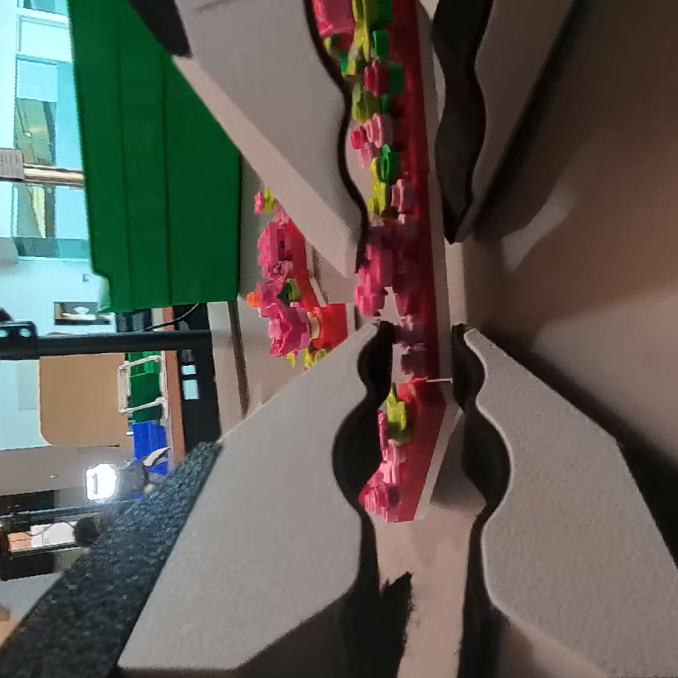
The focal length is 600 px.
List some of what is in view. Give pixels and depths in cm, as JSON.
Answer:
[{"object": "green board", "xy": [151, 139], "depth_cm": 43.6}]

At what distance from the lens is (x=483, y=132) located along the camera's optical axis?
0.118 meters

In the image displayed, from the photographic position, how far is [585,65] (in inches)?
4.36

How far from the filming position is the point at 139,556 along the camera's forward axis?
3.07 inches

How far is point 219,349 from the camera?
0.641m

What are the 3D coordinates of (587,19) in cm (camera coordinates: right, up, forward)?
(4.7, 5.8, 11.0)

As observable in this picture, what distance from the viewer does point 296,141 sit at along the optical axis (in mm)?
109

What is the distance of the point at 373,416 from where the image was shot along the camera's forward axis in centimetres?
10.4

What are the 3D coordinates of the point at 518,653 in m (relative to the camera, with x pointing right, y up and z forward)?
(0.021, -0.036, 0.064)

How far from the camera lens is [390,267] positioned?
137 mm

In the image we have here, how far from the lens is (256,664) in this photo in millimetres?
63
